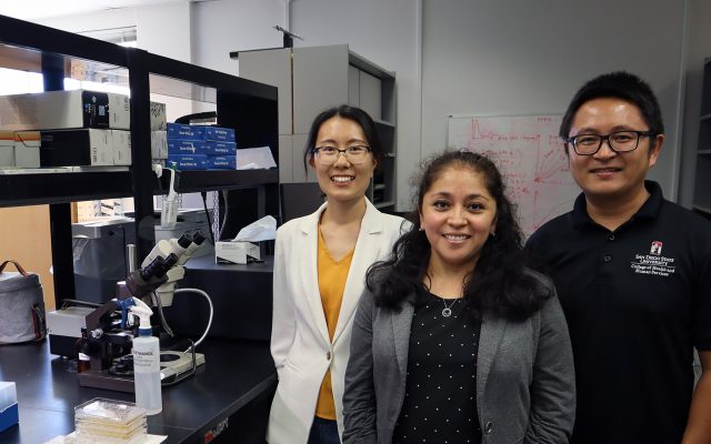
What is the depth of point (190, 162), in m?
1.695
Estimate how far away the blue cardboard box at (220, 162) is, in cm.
188.3
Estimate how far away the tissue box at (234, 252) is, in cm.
181.9
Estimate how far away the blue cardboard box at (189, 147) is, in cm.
169.4
